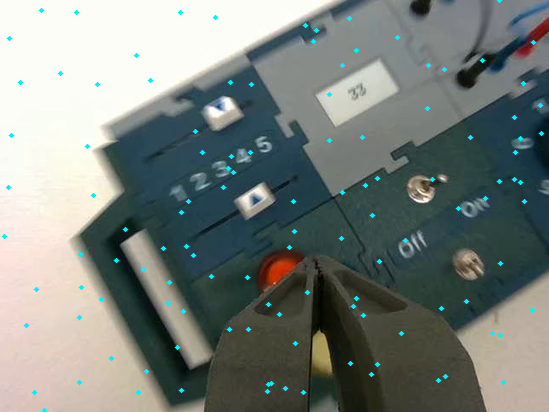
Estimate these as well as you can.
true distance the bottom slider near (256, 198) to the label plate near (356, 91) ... 9.4 centimetres
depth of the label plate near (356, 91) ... 23.5 centimetres
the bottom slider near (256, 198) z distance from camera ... 22.2 centimetres
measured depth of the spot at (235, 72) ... 23.6 centimetres
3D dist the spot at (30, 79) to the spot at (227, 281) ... 26.1 centimetres
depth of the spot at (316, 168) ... 22.9 centimetres
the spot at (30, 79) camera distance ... 32.7 centimetres
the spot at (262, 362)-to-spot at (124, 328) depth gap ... 15.0 centimetres
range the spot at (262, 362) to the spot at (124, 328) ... 17.7 centimetres
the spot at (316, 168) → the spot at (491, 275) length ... 12.6 centimetres
